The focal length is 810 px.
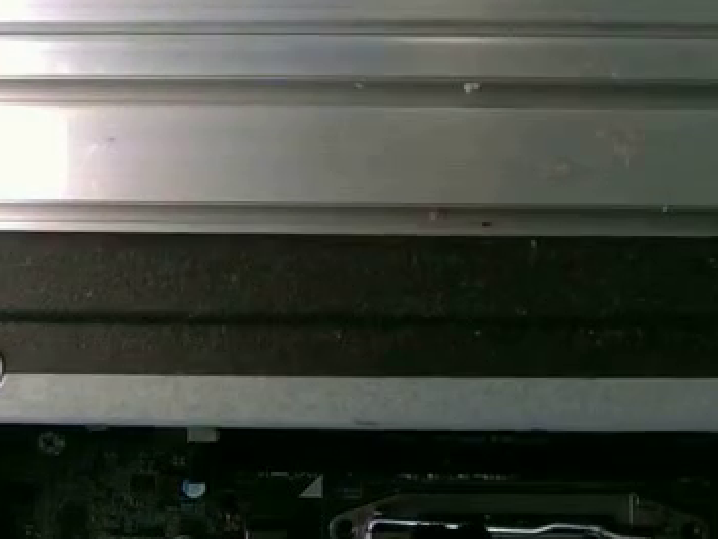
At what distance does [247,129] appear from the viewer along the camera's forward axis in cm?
25.5

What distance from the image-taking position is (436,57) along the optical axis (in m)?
0.254

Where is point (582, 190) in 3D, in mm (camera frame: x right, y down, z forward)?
(71, -25, 256)

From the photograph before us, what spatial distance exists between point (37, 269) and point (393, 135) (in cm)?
18.8

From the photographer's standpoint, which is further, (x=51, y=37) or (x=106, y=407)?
(x=51, y=37)

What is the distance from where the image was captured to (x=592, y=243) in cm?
7.7

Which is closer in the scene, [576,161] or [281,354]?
[281,354]

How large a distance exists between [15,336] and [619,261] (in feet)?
0.191

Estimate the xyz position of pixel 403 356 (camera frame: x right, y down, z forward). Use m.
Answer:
(0.004, 0.008, 0.078)

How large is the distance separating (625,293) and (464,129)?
0.604ft

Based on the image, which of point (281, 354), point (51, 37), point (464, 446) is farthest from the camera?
point (51, 37)

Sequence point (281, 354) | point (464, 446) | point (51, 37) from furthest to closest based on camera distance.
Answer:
point (51, 37)
point (464, 446)
point (281, 354)

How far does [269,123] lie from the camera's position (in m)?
0.255

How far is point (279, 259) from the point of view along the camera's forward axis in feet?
0.253

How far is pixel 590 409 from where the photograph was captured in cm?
7.9

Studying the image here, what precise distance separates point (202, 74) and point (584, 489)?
6.56 inches

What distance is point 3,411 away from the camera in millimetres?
79

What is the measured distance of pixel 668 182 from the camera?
25.6cm

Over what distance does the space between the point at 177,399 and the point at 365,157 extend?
18.5 cm

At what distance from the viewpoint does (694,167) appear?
0.840 ft

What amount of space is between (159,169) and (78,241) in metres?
0.183

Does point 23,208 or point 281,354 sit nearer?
point 281,354

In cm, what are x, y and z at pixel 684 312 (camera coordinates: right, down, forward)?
(3.1, 0.4, 7.8)
